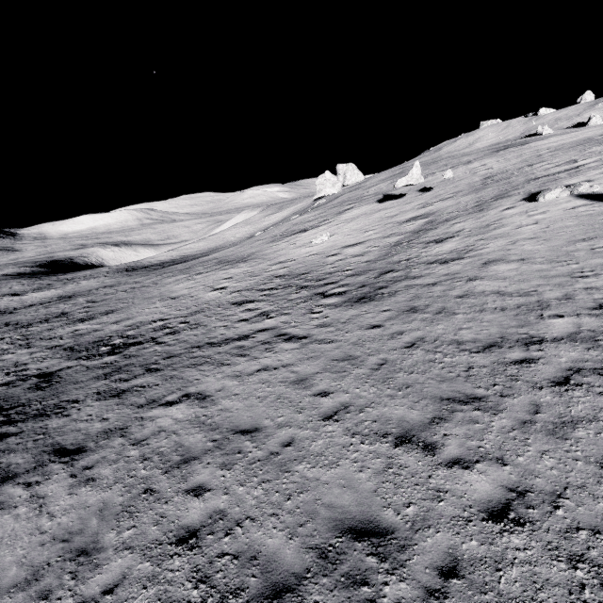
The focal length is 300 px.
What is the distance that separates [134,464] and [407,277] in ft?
46.8

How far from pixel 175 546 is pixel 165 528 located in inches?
22.9

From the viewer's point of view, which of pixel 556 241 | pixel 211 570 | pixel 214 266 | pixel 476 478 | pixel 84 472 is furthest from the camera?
pixel 214 266

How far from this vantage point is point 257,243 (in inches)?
1610

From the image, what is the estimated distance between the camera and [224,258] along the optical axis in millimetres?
38875

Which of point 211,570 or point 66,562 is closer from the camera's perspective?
point 211,570

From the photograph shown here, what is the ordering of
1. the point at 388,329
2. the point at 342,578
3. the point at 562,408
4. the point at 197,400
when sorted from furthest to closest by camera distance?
the point at 388,329
the point at 197,400
the point at 562,408
the point at 342,578

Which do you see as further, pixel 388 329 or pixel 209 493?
pixel 388 329

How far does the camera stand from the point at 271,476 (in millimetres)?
6922

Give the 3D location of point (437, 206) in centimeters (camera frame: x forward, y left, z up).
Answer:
(2658, -1200, 835)

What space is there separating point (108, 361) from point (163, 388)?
622 cm

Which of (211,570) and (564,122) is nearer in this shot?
(211,570)

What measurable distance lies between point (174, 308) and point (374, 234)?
17.4 meters

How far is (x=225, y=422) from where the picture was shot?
29.9 feet

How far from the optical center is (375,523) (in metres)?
5.46

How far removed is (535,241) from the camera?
15234 mm

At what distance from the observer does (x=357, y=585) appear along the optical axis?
15.3 feet

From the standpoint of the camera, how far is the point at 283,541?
5.53 m

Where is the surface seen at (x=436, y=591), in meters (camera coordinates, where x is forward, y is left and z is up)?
(4.38, -1.97, -4.21)

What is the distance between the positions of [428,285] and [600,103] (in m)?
102

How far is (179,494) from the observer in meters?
7.04

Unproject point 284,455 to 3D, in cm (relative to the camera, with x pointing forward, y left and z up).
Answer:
(741, 43, -379)

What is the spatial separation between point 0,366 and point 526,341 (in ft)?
90.4
